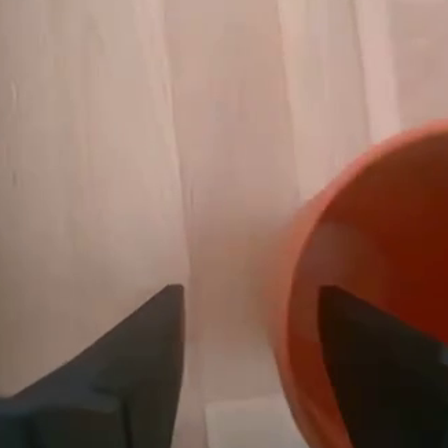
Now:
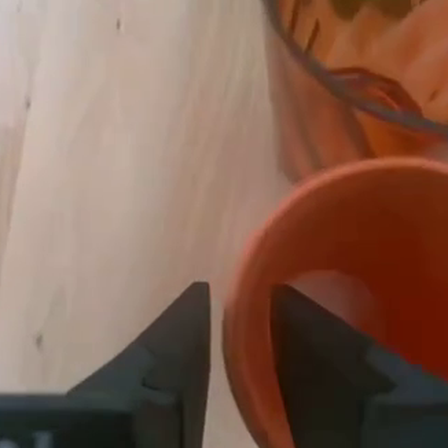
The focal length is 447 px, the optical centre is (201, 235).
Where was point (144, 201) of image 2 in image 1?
out of view
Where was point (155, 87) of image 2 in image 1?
out of view
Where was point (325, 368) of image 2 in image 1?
on the gripper
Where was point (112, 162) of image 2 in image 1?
out of view
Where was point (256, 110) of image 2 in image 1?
out of view
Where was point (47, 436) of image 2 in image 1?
on the gripper
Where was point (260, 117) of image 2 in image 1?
out of view
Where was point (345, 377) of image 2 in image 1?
on the gripper
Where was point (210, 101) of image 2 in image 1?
out of view
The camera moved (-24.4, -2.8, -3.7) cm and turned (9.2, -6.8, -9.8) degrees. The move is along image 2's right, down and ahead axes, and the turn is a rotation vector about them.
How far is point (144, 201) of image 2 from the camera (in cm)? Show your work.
Same point in image 1: out of view, so can't triangulate
Estimated depth ~ 24.9 cm
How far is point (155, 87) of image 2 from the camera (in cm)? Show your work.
Same point in image 1: out of view, so can't triangulate
Estimated depth ~ 26.3 cm
